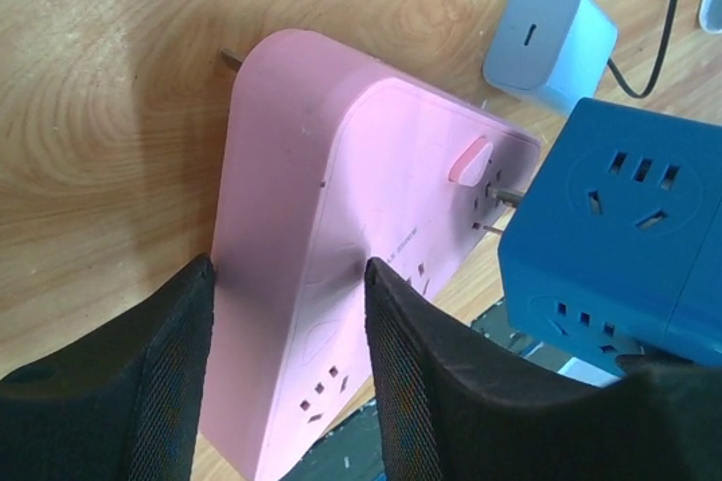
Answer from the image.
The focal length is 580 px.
Would a 60 millimeters forward shift leave the gripper's fingertips short of the white charger plug at x=557, y=34?
yep
Do the gripper's fingertips sit more than 50 millimeters away from the blue cube socket at x=652, y=242, measured in a straight line?
yep
Image-space vertical direction needed to move the white charger plug at x=557, y=34 onto the blue cube socket at x=652, y=242: up or down?
down
